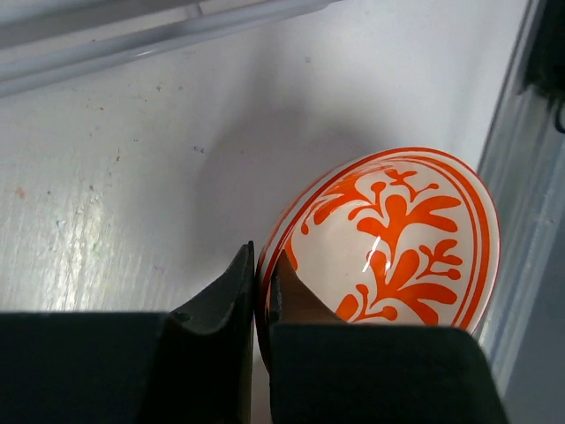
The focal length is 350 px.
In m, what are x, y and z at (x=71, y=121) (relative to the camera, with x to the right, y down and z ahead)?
(-0.093, -0.041, 0.151)

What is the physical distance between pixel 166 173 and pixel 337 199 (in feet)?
0.272

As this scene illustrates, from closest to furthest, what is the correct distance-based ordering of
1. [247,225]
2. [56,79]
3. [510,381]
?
[56,79]
[247,225]
[510,381]

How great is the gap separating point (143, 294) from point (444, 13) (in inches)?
9.25

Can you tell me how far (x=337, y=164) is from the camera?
0.197 metres

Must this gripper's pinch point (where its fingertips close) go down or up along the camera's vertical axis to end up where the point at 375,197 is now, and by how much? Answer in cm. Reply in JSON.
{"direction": "up", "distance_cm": 2.5}

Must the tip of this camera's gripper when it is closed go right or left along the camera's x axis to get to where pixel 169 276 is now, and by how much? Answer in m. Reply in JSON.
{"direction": "left", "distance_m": 0.051}

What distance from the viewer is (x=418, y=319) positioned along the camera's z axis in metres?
0.171

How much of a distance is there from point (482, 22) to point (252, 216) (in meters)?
0.190

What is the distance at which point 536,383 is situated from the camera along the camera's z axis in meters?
0.285

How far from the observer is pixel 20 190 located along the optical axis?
0.488 feet

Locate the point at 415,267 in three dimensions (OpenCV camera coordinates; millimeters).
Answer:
(67, 27, 172)

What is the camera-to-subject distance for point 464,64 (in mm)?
217

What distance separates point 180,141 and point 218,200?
3.4 cm

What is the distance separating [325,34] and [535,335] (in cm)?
28.1

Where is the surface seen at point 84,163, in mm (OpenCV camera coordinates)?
(-89, -23, 155)

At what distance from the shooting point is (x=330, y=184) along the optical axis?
4.67 inches

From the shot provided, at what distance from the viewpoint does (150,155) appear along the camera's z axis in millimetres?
164

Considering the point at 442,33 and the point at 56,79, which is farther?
the point at 442,33

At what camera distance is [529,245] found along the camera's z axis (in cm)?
25.8

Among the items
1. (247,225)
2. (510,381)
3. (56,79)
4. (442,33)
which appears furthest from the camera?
(510,381)

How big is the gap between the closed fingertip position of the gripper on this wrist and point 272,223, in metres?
0.042

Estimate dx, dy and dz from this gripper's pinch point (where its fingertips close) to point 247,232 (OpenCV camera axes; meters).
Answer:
(-0.012, -0.008, 0.037)

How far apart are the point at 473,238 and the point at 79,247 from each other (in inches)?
7.16

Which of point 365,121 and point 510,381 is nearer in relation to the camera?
point 365,121

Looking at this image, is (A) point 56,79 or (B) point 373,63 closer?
(A) point 56,79

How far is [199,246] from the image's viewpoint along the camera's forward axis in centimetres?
17.8
